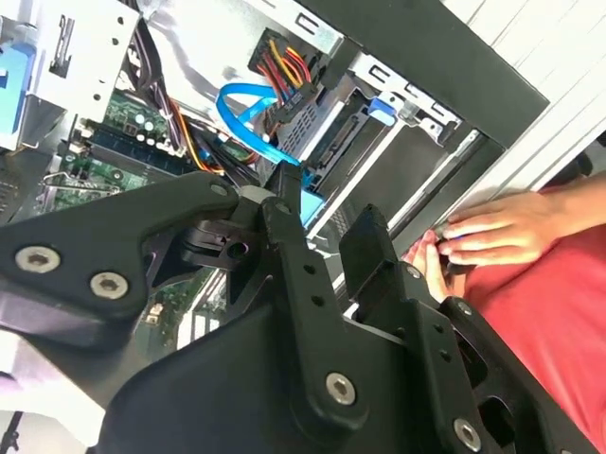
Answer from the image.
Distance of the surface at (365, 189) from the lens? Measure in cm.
about 34.7 cm
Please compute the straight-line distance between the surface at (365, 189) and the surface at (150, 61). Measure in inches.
about 8.1 in
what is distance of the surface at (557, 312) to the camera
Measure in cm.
about 61.0 cm
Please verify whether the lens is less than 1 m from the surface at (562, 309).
yep
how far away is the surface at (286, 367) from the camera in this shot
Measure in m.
about 0.067 m
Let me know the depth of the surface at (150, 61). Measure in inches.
about 8.6 in
